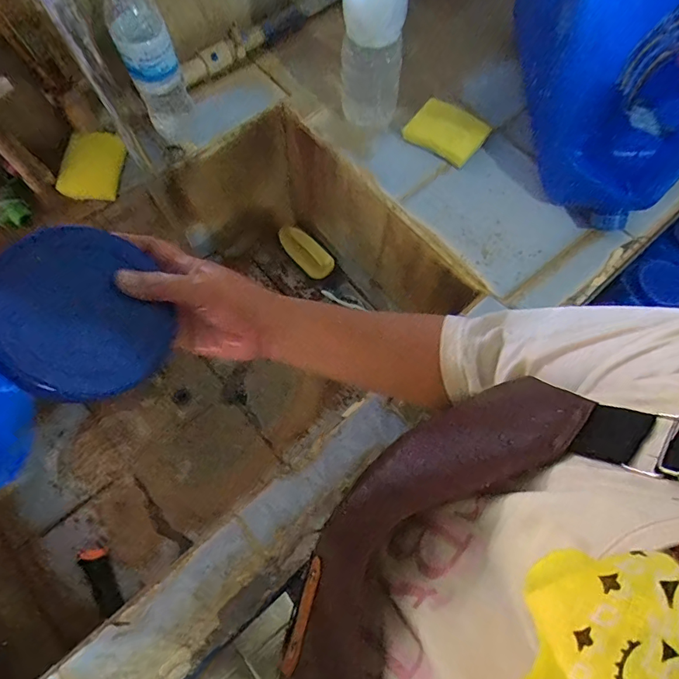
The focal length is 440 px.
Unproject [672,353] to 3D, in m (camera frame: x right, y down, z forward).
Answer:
(0.190, 0.008, 0.249)

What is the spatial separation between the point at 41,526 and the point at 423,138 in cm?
83.2

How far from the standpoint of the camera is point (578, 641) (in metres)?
0.13

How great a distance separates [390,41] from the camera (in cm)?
52.1

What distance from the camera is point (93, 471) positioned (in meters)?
0.74

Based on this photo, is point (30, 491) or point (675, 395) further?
point (30, 491)

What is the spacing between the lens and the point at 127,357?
328 mm

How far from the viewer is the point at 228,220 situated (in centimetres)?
80.3

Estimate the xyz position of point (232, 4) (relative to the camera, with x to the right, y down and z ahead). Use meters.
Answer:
(-0.154, -0.482, 0.629)

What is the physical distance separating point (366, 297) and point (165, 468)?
476 millimetres

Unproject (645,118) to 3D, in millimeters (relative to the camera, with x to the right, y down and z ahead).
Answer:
(296, -213, 423)

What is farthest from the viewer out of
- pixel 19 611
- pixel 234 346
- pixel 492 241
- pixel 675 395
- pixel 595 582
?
pixel 19 611

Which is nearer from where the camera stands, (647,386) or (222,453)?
(647,386)

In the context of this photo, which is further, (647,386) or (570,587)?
(647,386)

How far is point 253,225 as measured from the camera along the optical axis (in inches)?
33.80

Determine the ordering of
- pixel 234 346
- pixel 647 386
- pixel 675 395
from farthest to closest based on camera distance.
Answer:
pixel 234 346 → pixel 647 386 → pixel 675 395

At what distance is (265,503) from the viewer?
455mm

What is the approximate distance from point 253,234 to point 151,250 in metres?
0.52

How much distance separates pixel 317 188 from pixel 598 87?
42.5cm

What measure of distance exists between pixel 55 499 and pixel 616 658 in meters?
0.82

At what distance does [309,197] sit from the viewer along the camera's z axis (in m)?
0.78

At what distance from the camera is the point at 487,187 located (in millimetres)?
610

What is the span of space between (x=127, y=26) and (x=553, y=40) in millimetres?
493
